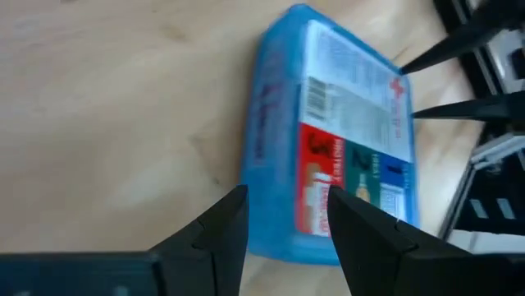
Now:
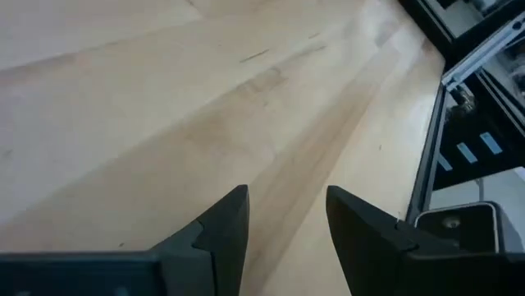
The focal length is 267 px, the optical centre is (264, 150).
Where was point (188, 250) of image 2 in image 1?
on the gripper
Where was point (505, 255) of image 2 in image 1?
on the gripper
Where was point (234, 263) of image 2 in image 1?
on the gripper
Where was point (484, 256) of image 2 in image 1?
on the gripper
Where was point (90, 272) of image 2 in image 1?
on the gripper
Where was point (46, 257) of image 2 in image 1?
on the gripper
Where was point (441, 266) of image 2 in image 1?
on the gripper
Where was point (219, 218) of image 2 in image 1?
on the gripper
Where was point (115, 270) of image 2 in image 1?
on the gripper
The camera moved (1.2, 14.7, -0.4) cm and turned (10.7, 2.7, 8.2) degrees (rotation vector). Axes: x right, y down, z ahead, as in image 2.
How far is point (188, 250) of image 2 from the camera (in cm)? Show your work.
Same point in image 1: it moves with the camera, so can't triangulate
Depth ≈ 5.8 cm
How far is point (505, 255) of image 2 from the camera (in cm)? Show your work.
Same point in image 1: it moves with the camera, so can't triangulate
Depth ≈ 3.6 cm
